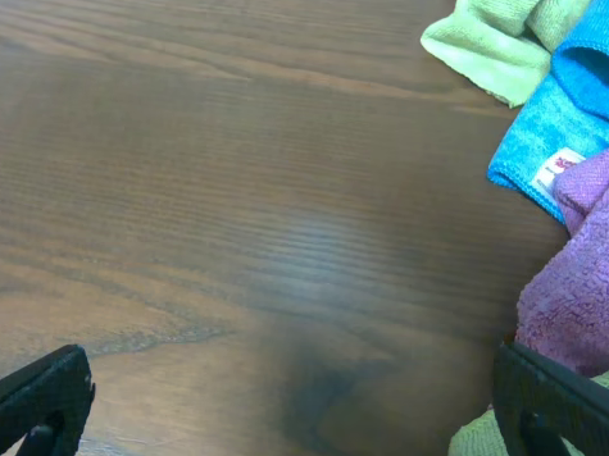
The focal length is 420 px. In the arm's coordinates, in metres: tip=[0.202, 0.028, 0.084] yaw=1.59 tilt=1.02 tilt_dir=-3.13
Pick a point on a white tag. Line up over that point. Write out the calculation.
White tag: pixel (566, 158)
Where the gripper would land: (282, 436)
Error right in the image ≈ 0.167 m
Error up in the image ≈ 0.148 m
Image right, in the arm's axes = (cos(yaw), sin(yaw)) = (cos(1.59), sin(1.59)) = (-0.019, 1.000)
Image up, in the arm's axes = (-sin(yaw), cos(yaw)) = (-1.000, -0.019)
Move = error right · image right + error up · image up = 0.167 · (-0.019, 1.000) + 0.148 · (-1.000, -0.019) = (-0.151, 0.164) m
Goal = tip + move = (0.202, 0.028) + (-0.151, 0.164) = (0.051, 0.192) m
Length of the move = √((-0.151)² + 0.164²) = 0.223 m
Lined up already (within 0.02 m)? 0.223 ≥ 0.02, so no
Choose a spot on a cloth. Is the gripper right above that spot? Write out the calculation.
Cloth: pixel (495, 40)
Where the gripper would land: (282, 436)
Error right in the image ≈ 0.149 m
Error up in the image ≈ 0.251 m
Image right, in the arm's axes = (cos(yaw), sin(yaw)) = (cos(1.59), sin(1.59)) = (-0.019, 1.000)
Image up, in the arm's axes = (-sin(yaw), cos(yaw)) = (-1.000, -0.019)
Move = error right · image right + error up · image up = 0.149 · (-0.019, 1.000) + 0.251 · (-1.000, -0.019) = (-0.254, 0.144) m
Goal = tip + move = (0.202, 0.028) + (-0.254, 0.144) = (-0.052, 0.172) m
Length of the move = √((-0.254)² + 0.144²) = 0.292 m
Lined up (within 0.02 m)? 0.292 ≥ 0.02, so no
